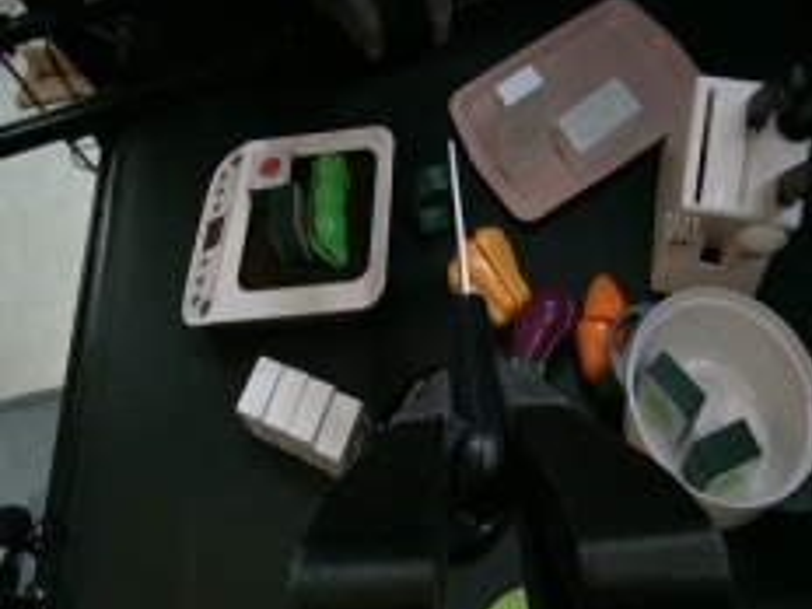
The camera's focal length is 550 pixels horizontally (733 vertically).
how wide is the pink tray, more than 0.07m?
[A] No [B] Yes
[B]
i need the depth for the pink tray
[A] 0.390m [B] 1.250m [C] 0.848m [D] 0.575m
[D]
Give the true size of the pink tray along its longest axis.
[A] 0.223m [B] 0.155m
[A]
